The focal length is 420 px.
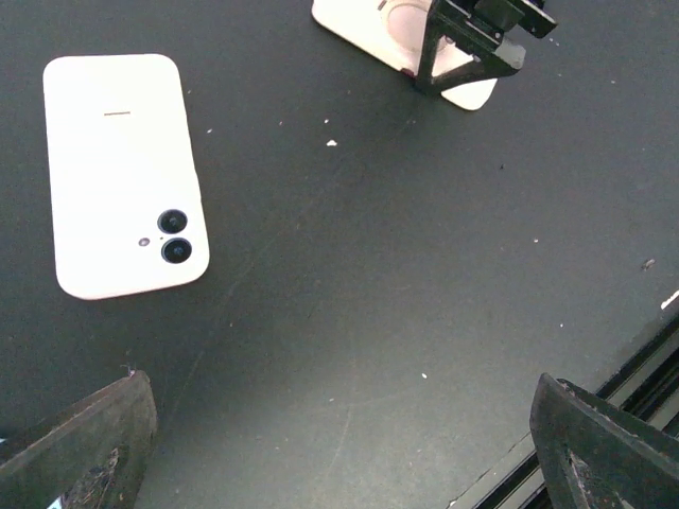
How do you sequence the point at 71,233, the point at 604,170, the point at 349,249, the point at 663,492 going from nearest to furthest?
the point at 663,492 < the point at 71,233 < the point at 349,249 < the point at 604,170

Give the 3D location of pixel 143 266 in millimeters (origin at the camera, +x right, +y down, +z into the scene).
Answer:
(-103, 5, 218)

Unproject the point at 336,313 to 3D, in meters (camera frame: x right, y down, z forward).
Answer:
(-0.002, 0.033, 0.247)

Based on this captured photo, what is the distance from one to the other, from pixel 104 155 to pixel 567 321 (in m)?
0.308

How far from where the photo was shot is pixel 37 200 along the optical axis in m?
0.229

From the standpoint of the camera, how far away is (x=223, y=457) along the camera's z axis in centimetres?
21.0

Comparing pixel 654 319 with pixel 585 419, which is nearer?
pixel 585 419

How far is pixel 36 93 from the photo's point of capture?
0.249 m

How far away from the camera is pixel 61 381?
0.205m

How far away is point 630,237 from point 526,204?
0.090 metres

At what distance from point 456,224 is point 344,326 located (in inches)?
4.22

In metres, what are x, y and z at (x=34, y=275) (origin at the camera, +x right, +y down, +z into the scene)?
(-0.161, 0.009, 0.217)

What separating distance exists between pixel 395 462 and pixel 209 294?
0.139 m

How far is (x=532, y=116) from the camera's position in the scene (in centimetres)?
33.4

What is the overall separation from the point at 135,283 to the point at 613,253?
0.324m

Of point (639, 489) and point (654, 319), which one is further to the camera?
point (654, 319)

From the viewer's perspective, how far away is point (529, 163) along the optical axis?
31.7cm

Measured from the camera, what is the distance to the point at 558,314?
0.281m

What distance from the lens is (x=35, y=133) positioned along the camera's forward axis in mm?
241

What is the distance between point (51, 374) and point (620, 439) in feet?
0.772

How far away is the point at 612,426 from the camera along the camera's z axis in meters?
0.070

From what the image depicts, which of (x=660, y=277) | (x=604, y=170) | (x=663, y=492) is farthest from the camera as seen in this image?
(x=604, y=170)
